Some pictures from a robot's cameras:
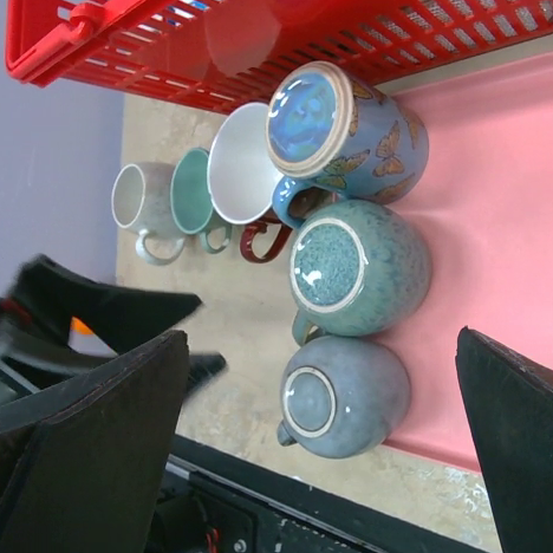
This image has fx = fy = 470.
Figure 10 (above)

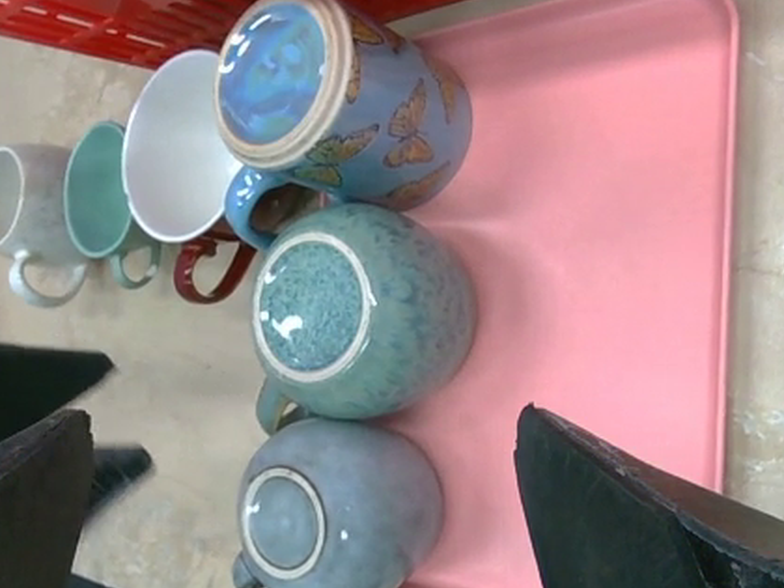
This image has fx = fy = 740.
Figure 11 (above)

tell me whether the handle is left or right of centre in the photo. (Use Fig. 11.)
left
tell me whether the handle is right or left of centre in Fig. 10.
left
